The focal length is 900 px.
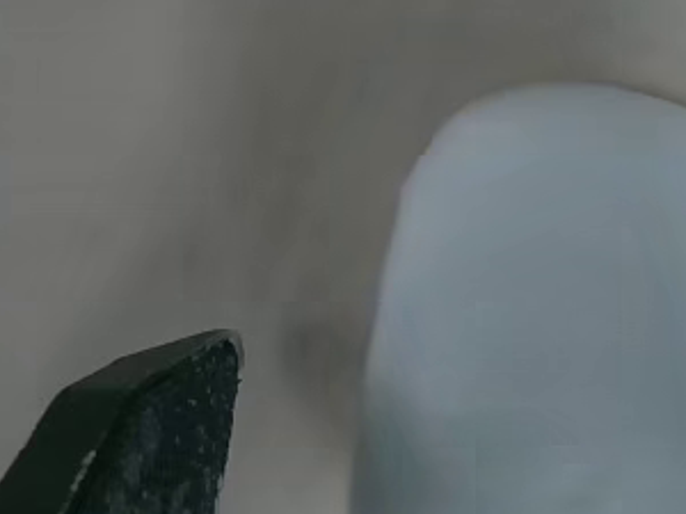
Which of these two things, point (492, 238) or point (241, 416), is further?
point (241, 416)

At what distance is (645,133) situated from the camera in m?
0.082

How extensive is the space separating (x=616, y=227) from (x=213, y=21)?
0.052m

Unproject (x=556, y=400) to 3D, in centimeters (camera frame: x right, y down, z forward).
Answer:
(1.9, 1.3, 7.9)

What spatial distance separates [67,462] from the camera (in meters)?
0.069

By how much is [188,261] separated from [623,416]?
5.5 cm

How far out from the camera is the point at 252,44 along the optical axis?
0.104m

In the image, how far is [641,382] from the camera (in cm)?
7.7

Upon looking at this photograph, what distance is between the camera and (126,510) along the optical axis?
0.072 m

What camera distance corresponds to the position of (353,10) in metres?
0.101

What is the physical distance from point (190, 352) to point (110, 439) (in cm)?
1.8

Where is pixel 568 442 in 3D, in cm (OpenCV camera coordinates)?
(2.0, 1.7, 7.8)

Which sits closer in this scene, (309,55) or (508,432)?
(508,432)

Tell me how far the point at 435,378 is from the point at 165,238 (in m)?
0.041

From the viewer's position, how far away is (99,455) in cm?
7.0

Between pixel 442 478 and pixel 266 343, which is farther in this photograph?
pixel 266 343

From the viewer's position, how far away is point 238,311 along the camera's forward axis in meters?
0.110

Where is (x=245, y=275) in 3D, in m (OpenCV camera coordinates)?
(-0.011, 0.002, 0.109)

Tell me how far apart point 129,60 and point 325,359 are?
0.135 feet

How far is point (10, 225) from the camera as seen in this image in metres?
0.113
